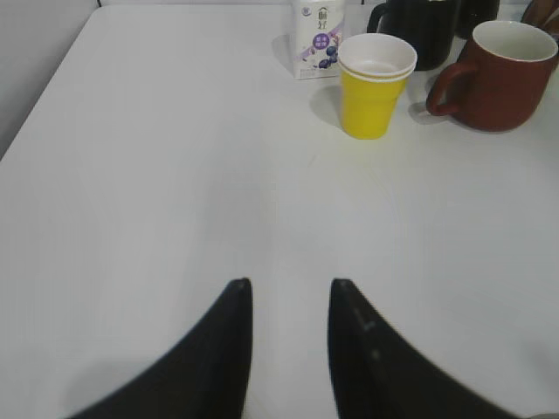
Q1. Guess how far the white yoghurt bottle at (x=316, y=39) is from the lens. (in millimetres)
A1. 478 millimeters

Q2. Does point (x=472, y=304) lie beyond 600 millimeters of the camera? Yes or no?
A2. No

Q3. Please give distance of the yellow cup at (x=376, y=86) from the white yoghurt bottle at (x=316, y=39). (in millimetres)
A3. 122 millimeters

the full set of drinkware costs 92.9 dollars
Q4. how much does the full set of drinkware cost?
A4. it costs 92.9 dollars.

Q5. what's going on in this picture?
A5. a gripper is over a mostly empty white surface, with a few mugs, a yellow cup and a white carton with a berry design near the top right.

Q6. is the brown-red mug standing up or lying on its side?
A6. standing upright

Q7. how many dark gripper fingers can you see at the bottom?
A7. there are two gripper fingers.

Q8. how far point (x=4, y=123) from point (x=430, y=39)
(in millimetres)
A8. 480 millimeters

